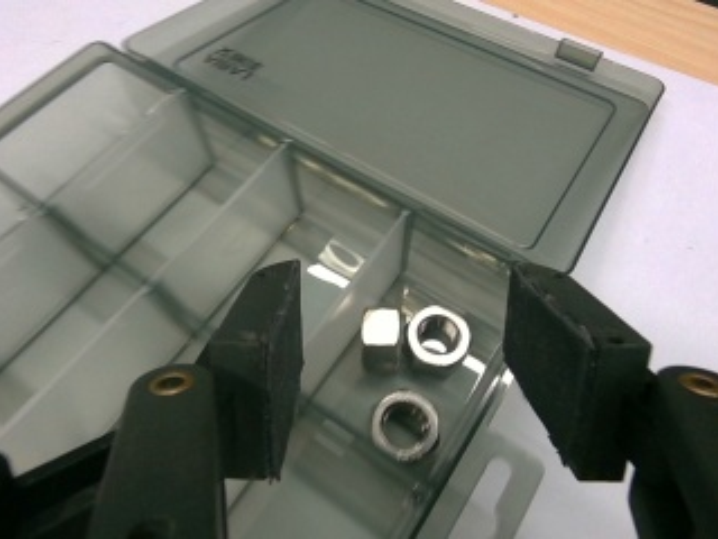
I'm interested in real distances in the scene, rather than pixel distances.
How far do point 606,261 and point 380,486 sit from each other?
0.391 feet

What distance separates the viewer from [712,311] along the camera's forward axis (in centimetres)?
17.7

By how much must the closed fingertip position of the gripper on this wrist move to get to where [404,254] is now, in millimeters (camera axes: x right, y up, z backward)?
(7, 12, -60)

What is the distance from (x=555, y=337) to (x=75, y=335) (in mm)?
168

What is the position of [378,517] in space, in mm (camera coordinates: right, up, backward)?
(6, -76, -148)

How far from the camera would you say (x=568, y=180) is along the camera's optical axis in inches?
7.85

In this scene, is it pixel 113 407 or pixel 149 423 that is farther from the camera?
pixel 113 407

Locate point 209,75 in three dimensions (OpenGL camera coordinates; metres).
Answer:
(-0.070, 0.091, -0.229)

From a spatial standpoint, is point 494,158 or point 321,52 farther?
point 321,52

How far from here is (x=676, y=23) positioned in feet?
0.935

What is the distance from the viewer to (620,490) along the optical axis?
15.0 cm

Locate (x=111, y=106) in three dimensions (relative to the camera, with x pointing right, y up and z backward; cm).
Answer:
(-10.5, 6.9, -20.7)

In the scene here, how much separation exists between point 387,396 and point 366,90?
142 mm

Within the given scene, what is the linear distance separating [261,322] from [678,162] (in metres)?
0.210

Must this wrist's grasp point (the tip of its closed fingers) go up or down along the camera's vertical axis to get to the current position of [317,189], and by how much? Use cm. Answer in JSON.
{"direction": "up", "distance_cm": 3.9}

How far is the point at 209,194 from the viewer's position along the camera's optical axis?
0.206 m

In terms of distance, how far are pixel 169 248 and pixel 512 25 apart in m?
0.200

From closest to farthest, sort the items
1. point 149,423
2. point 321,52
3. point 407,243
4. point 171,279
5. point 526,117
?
point 149,423 < point 171,279 < point 407,243 < point 526,117 < point 321,52

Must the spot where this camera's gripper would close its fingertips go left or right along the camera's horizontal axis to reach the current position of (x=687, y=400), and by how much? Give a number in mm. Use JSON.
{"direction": "right", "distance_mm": 33}

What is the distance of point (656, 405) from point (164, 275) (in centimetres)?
12.5

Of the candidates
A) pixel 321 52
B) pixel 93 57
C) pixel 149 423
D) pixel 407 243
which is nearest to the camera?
pixel 149 423

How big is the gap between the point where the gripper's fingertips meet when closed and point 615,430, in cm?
5.2

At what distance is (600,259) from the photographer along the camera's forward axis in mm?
188

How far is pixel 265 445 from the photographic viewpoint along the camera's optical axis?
0.238 feet

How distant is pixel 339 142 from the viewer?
8.31 inches

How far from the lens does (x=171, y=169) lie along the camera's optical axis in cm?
19.4
